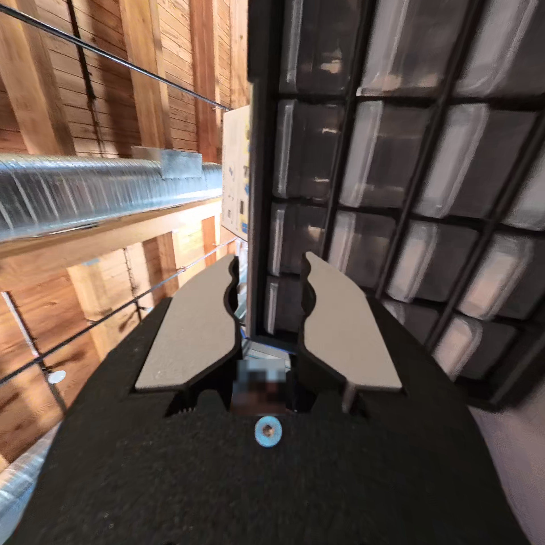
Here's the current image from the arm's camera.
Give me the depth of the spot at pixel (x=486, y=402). 16.7 cm
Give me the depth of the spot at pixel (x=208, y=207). 363.9 cm
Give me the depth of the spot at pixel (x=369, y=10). 11.2 cm
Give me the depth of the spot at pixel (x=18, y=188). 128.3 cm
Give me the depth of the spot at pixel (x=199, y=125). 387.7 cm
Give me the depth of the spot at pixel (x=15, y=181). 126.4 cm
